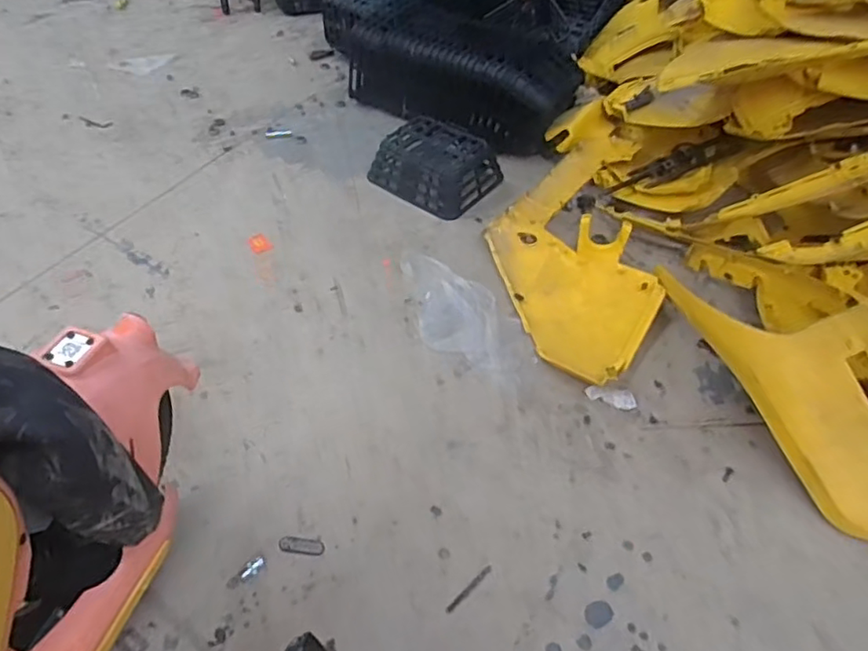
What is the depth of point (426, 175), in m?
1.573
